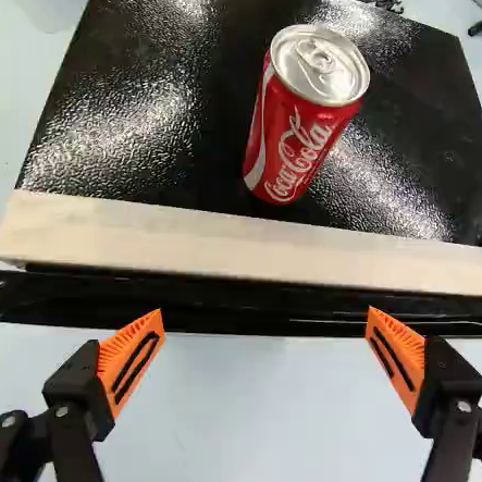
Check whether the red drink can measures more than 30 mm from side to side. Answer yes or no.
Yes
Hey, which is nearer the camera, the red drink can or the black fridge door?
The red drink can
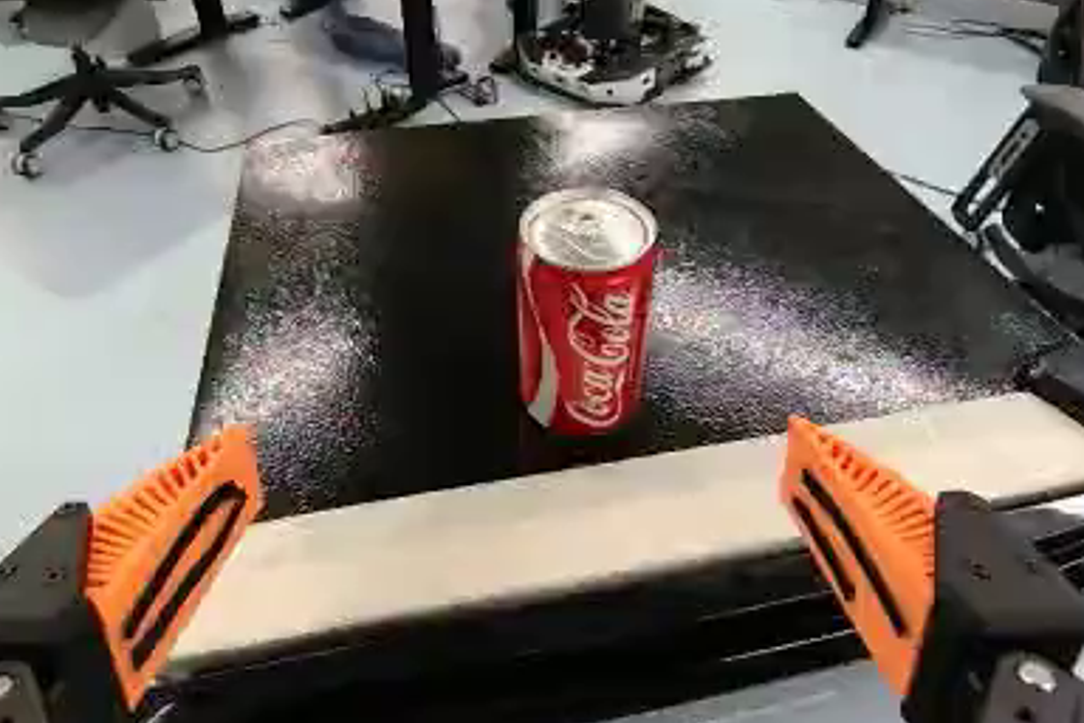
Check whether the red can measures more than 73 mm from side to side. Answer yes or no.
No
